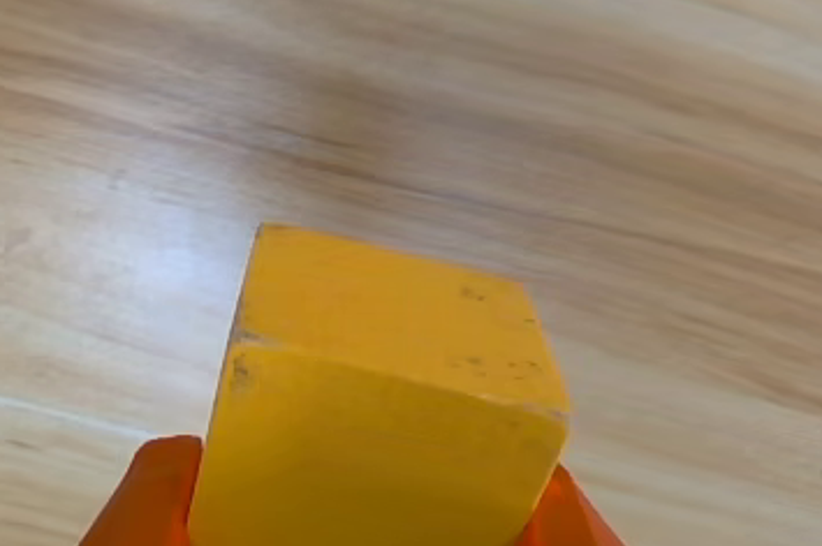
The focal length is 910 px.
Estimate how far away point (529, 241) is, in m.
0.270
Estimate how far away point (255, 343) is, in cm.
10.7
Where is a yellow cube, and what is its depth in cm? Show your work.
Location: (390, 422)
Endpoints: (215, 402), (547, 478)
Size in the image = √((547 - 215)² + (478 - 402)²) = 341 px
Real size ≈ 4.2 cm
Distance from the camera = focal length × real size / size in the image = 910 × 4.2 / 341 = 11.2 cm
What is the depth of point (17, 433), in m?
0.294
